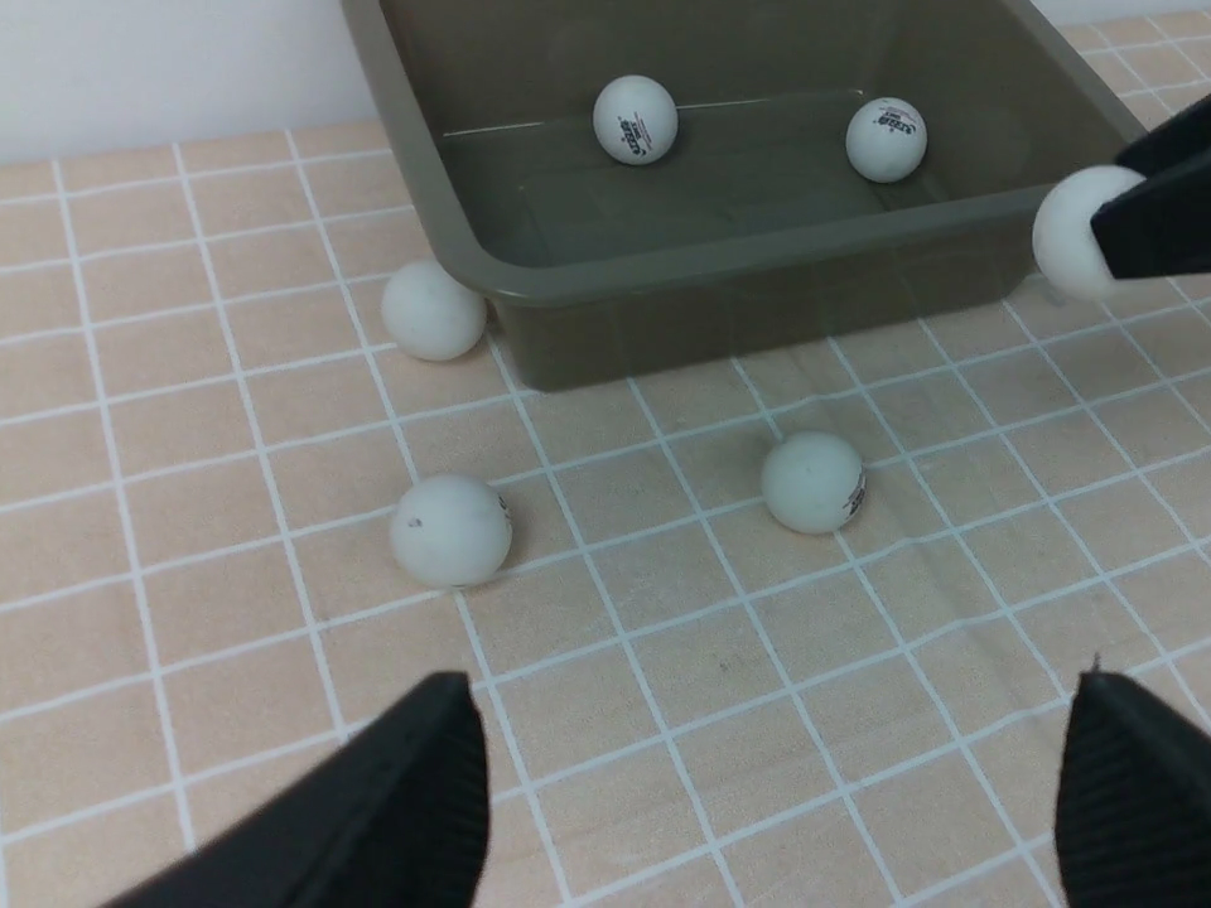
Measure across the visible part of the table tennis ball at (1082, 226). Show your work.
Physical size: about 3.8 cm
Edges: (1066, 292), (1098, 165)
Size in pixels = sqrt((1098 - 1066)^2 + (292 - 165)^2) = 131 px
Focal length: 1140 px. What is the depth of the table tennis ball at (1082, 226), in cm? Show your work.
Depth = focal length * physical size / size in pixels = 1140 * 3.8 / 131 = 33.1 cm
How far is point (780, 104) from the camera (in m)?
0.612
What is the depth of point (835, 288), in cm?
46.3
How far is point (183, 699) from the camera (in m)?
0.361
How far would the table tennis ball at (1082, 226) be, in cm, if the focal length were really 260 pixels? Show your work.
Depth = focal length * physical size / size in pixels = 260 * 3.8 / 131 = 7.5 cm
